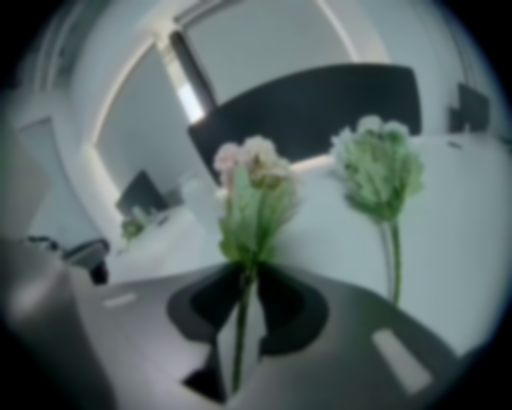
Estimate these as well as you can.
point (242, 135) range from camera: 31.2 cm
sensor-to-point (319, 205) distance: 18.8 cm
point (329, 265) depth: 10.6 cm
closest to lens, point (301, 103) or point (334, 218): point (334, 218)
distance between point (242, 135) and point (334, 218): 30.3 cm
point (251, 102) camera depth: 25.8 cm
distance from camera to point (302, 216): 18.5 cm
